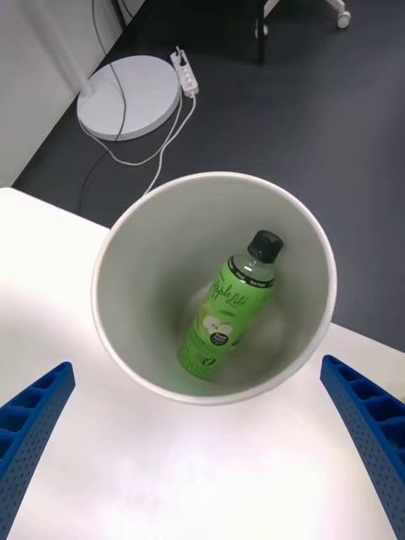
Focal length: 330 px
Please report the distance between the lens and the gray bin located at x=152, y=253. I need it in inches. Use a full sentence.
In camera coordinates, the gray bin located at x=152, y=253 has a depth of 14.6 in.

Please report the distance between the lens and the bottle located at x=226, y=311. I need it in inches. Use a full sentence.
In camera coordinates, the bottle located at x=226, y=311 has a depth of 14.3 in.

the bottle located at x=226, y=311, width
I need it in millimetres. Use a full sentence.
The physical width of the bottle located at x=226, y=311 comes out to 61 mm.

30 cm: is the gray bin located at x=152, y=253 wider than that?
nope

